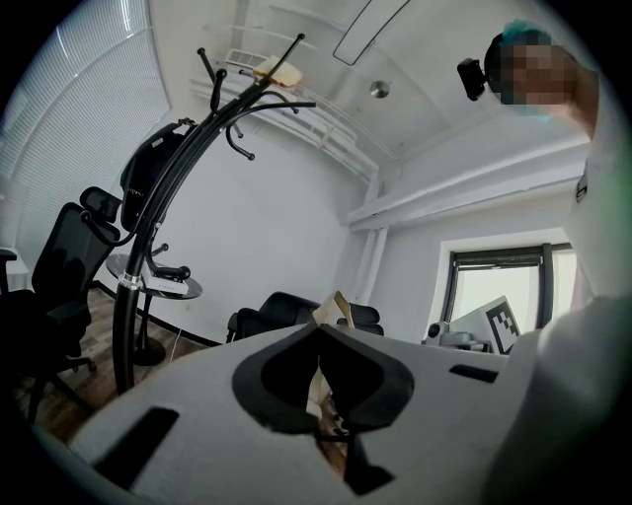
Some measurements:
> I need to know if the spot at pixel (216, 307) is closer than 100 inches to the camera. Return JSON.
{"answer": true}
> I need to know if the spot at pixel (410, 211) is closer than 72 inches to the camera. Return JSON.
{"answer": true}
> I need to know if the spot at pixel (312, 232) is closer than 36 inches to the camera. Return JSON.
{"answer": false}
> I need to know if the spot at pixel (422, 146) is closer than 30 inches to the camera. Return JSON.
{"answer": false}
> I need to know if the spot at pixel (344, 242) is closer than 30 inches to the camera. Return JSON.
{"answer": false}
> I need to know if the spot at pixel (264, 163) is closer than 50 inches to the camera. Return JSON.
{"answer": false}
